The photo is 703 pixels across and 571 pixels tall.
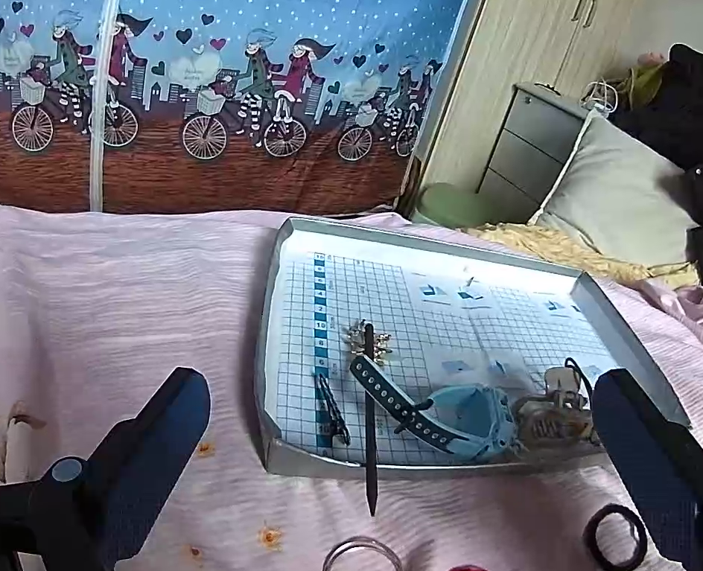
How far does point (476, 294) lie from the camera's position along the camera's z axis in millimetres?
455

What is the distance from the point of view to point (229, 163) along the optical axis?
913 millimetres

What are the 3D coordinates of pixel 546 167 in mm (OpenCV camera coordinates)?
(513, -305, 1097)

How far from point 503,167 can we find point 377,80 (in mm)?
503

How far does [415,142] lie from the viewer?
115.6 cm

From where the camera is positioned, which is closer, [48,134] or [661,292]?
[661,292]

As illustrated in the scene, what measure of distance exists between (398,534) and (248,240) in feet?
0.96

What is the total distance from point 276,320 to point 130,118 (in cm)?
65.3

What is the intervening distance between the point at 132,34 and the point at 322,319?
0.67m

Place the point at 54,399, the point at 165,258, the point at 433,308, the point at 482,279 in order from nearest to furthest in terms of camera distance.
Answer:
the point at 54,399 < the point at 165,258 < the point at 433,308 < the point at 482,279

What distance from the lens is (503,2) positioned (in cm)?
97.1

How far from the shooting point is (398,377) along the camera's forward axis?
34.0 cm

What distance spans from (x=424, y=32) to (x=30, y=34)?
2.764 ft

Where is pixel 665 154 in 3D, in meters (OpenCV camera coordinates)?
(0.689, -0.278, 0.804)

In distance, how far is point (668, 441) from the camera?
0.225 ft

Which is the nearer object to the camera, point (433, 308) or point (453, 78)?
point (433, 308)

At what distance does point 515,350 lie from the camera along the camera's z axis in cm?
39.5

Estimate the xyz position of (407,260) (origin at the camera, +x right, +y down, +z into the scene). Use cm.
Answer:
(5.7, -2.5, 46.2)

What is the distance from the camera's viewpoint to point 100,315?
0.30 metres

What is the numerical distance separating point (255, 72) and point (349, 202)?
17.58 inches

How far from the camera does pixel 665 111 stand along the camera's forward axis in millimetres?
870

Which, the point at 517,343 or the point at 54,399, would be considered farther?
the point at 517,343

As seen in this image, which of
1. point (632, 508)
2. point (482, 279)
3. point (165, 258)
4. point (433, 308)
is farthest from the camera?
point (482, 279)
